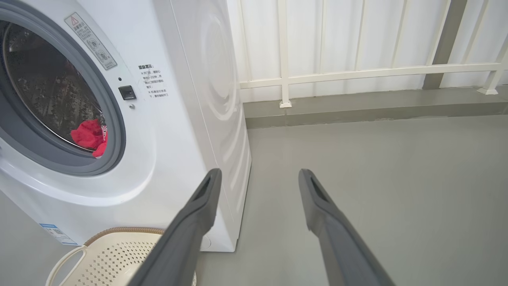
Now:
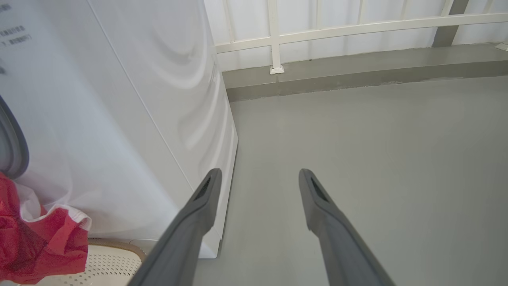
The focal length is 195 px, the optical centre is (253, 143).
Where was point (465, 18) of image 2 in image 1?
[447, 67]
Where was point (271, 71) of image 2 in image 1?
[281, 105]
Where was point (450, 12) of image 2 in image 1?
[433, 63]
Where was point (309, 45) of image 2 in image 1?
[313, 85]
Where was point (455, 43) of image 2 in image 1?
[442, 86]
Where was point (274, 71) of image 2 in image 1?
[283, 105]
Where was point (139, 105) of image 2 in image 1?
[205, 130]
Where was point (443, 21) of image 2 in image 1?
[428, 69]
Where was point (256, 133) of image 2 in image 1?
[267, 156]
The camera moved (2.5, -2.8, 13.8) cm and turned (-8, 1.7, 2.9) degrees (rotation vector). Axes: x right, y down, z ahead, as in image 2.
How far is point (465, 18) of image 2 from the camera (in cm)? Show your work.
Match in image 1: (447, 67)
Lens distortion: too large to triangulate
Depth by eye: about 76.7 cm
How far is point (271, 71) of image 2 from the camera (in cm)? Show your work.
Match in image 1: (281, 105)
Lens distortion: small
Without the rotation = (281, 105) rotated by (8, -1.7, -2.9) degrees = (273, 75)
Parallax in y = 75 - 71 = 4 px, too small to triangulate
Depth by eye: about 95.3 cm
